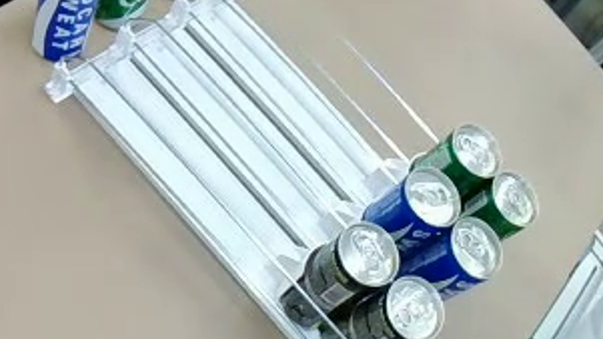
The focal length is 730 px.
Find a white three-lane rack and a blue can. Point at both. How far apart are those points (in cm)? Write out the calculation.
White three-lane rack: at (207, 105), depth ≈ 67.4 cm
Blue can: at (415, 211), depth ≈ 54.0 cm
Difference across the image ≈ 19.4 cm
Depth difference = 67.4 − 54.0 = 13.4 cm
Straight-line distance = √(difference across the image² + depth difference²) = √(19.4² + 13.4²) = 23.6 cm
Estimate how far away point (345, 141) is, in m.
0.712
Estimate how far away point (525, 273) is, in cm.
74.3
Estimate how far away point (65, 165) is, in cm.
61.7
